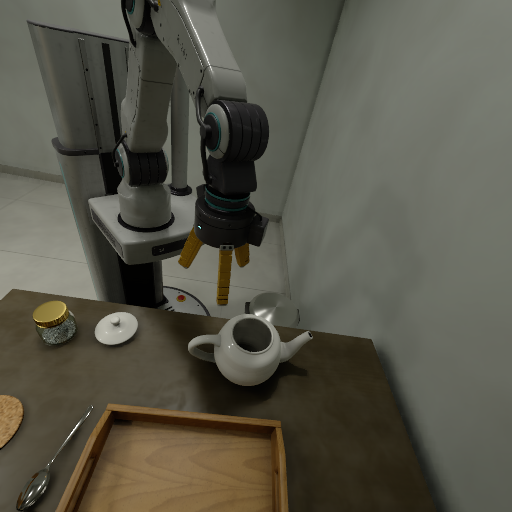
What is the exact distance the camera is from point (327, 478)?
1.455 ft

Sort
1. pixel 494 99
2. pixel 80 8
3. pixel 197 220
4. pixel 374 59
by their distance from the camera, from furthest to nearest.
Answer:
1. pixel 80 8
2. pixel 374 59
3. pixel 494 99
4. pixel 197 220

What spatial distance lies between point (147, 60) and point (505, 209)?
64.9 centimetres

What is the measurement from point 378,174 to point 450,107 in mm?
282

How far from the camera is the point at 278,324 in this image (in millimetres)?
1157

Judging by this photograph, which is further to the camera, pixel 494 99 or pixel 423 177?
pixel 423 177

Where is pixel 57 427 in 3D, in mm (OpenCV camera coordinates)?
(-332, 287, 427)

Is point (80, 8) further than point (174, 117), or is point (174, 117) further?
point (80, 8)

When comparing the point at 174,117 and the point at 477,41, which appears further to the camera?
the point at 174,117

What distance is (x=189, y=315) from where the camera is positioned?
648mm

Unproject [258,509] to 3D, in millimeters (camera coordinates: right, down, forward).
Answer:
(4, 388, 390)

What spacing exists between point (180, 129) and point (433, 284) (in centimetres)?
78.7

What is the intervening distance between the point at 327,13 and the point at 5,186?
112.79 inches

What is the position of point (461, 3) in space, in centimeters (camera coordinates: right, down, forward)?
(49.9, -61.4, 61.9)

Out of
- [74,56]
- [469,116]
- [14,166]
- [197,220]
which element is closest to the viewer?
[197,220]

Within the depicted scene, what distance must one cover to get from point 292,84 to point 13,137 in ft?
7.80

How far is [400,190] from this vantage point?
73.5cm

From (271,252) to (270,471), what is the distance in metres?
1.83

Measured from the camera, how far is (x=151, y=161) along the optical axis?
608 mm

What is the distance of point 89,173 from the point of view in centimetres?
73.0

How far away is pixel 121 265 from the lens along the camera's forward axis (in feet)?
3.23

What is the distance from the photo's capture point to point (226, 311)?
5.342 ft

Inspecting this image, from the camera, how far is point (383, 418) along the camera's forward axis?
1.777ft
